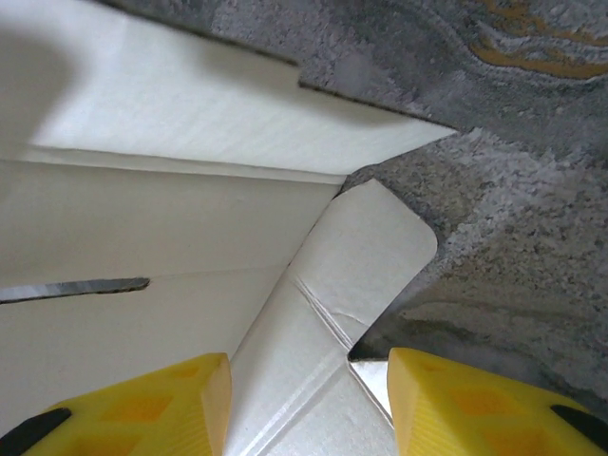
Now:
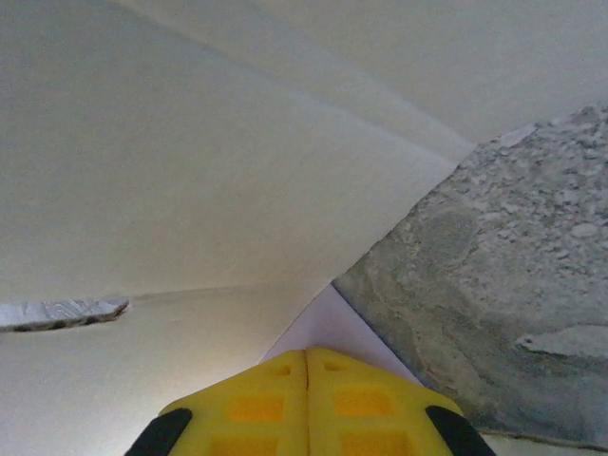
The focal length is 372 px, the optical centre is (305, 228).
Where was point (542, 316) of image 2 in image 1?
[409, 298]
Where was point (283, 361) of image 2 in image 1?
on the gripper
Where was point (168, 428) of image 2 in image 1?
on the gripper
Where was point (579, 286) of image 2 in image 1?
[424, 279]
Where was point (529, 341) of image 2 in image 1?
[405, 313]
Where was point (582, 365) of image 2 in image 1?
[432, 325]
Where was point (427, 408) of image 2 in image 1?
on the gripper
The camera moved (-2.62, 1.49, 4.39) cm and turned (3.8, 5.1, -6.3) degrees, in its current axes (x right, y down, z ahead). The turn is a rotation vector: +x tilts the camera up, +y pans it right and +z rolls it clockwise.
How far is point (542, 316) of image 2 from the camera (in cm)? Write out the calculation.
Same point in image 1: (409, 298)
Lens distortion: small
Without the rotation = (409, 298) rotated by (-3.8, -5.1, 6.3) degrees = (366, 331)
Parallax in x = 366 − 542 = -176 px
Pixels from centre = 366 − 305 = 61 px
Depth = (focal length × move right − pixels from centre × move ahead) ÷ parallax = (372 × (-2.62) − 61 × 4.39) ÷ (-176) = (-974.64 − 267.79) ÷ (-176) = -1242.43 ÷ (-176) = 7.1 cm
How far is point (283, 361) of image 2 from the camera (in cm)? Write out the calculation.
Same point in image 1: it moves with the camera, so can't triangulate
Depth by eye ≈ 8.4 cm
